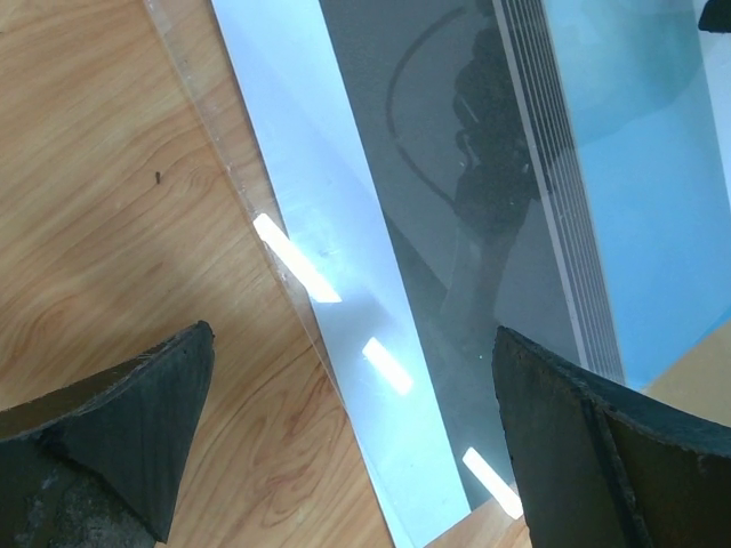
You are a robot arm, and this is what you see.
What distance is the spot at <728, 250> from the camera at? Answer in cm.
approx. 29.0 cm
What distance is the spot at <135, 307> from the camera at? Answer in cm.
approx. 14.2 cm
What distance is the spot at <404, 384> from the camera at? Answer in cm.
approx. 18.5 cm
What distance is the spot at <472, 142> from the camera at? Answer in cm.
approx. 19.6 cm
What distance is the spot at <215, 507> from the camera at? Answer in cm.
approx. 15.4 cm
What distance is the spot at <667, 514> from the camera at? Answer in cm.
approx. 6.8 cm
